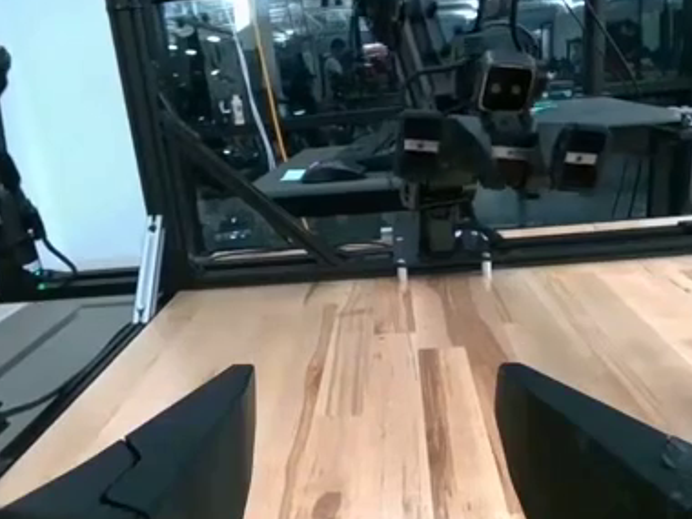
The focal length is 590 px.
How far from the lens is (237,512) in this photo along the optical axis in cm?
8.9

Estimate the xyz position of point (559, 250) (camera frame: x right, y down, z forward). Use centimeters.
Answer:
(27.8, -1.1, 77.7)

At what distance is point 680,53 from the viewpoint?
337.6cm

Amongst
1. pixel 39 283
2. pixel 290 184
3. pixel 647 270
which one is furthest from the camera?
pixel 290 184

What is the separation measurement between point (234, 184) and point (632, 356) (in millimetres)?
494

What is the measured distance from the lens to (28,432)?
0.475 metres

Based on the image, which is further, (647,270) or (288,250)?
(288,250)

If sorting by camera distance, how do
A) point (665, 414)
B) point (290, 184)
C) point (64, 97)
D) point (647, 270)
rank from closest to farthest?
point (665, 414) → point (647, 270) → point (290, 184) → point (64, 97)

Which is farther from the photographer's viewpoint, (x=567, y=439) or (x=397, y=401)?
(x=397, y=401)

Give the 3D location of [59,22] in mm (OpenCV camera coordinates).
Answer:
(-1144, -941, 2347)

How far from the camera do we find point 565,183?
0.529 meters

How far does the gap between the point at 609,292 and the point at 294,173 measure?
644mm

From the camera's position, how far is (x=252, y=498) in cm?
37.7

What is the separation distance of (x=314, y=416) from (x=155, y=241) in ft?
1.247

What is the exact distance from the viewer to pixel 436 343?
57.5cm

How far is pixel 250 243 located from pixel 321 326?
268 millimetres

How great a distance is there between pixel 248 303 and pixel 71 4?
215.2cm

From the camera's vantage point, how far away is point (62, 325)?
72.2cm

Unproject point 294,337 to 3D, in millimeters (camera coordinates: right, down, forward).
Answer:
(-55, 83, 618)

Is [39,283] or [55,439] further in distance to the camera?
[39,283]

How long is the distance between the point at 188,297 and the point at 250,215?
0.522ft

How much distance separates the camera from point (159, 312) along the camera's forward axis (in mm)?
727

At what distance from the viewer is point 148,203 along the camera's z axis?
2.494 ft
